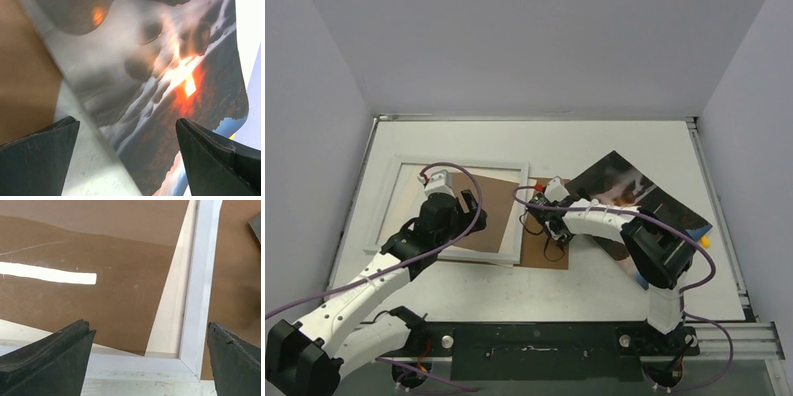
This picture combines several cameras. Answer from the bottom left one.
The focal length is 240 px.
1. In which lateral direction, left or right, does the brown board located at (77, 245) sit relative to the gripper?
Left
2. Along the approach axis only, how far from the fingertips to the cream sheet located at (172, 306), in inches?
4.3 inches
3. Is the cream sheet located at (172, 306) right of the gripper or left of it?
Right
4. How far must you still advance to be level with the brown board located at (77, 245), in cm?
13.4 centimetres
